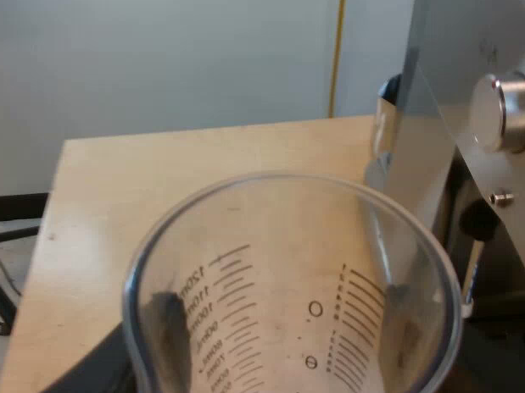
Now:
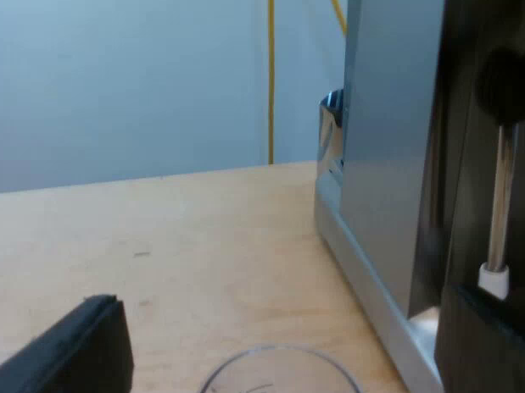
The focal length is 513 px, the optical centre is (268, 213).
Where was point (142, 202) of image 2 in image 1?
[228, 153]
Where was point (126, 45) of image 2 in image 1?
out of view
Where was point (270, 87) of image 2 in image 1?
out of view
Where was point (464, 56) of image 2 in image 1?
[458, 191]
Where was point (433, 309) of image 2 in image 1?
hidden
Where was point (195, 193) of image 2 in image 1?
[269, 146]
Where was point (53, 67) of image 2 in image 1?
out of view
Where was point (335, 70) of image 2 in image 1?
out of view
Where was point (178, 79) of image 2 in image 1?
out of view
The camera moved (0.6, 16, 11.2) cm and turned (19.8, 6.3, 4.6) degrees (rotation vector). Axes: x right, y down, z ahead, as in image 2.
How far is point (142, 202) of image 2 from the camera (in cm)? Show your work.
Same point in image 1: (228, 153)
Lens distortion: small
Without the rotation = (228, 153) rotated by (-19.8, -6.3, -4.6) degrees = (171, 339)
Parallax in y = 339 − 202 = 137 px
Pixels from centre = 339 − 213 = 126 px
Depth = (focal length × move down − pixels from centre × move ahead) / parallax = (513 × 16 − 126 × 11.2) / 137 = (8208 − 1411.2) / 137 = 6796.8 / 137 = 49.6 cm
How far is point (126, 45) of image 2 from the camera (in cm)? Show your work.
Same point in image 1: out of view, so can't triangulate
Depth by eye ≈ 91.6 cm
